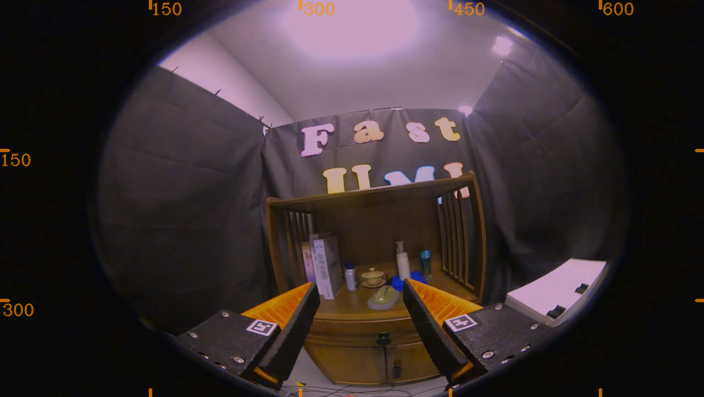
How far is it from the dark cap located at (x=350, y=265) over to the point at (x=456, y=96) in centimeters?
roughly 327.8 centimetres
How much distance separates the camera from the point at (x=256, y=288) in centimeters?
roughly 83.8 centimetres
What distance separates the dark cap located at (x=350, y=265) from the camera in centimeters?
roughly 61.5 centimetres
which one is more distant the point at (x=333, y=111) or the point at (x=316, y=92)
the point at (x=333, y=111)
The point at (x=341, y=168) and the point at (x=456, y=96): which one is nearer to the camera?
the point at (x=341, y=168)
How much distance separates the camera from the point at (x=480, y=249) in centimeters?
roughly 36.0 centimetres
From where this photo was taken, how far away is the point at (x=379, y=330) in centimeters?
roughly 36.6 centimetres
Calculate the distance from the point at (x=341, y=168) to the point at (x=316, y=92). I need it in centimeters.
roughly 225.1 centimetres
